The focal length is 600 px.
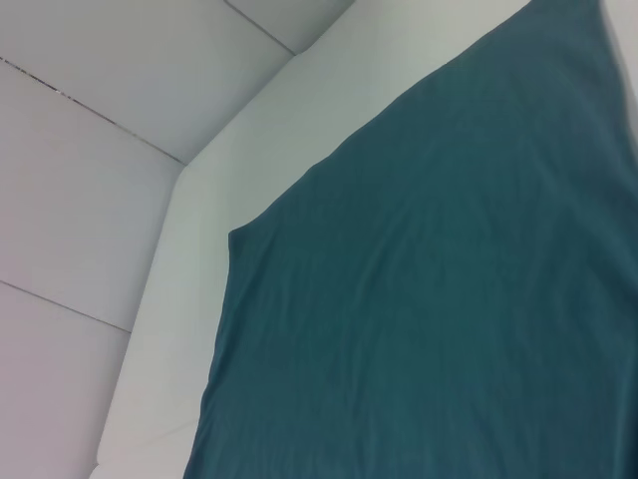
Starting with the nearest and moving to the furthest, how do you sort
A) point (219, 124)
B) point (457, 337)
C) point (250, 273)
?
point (457, 337)
point (250, 273)
point (219, 124)

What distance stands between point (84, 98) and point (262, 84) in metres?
0.344

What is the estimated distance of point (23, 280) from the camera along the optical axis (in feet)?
3.242

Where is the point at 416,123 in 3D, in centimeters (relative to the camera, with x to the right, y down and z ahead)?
(9.3, -12.1, 61.6)

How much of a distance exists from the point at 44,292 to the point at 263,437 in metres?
0.599

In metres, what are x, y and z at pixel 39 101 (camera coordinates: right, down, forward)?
(-0.521, -0.257, 1.112)

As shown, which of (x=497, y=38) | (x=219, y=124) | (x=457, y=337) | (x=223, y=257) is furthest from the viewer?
(x=219, y=124)

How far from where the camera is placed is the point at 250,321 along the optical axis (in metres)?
0.707

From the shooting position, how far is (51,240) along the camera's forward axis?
3.426ft

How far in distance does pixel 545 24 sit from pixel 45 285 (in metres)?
0.855

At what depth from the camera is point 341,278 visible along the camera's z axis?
593 millimetres

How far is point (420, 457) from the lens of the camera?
41.2 centimetres

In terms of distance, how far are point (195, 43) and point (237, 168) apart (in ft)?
0.741

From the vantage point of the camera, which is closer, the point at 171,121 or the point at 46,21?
the point at 46,21

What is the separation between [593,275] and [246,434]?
0.375 meters

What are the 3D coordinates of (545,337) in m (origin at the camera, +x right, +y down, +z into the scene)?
(0.136, 0.059, 0.376)

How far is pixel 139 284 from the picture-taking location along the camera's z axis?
1.124 m

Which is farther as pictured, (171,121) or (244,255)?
(171,121)

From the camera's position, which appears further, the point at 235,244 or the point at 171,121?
the point at 171,121

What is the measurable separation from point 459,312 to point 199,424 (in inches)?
14.55

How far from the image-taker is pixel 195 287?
35.80 inches

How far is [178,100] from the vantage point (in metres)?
1.138

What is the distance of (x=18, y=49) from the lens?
105.9cm
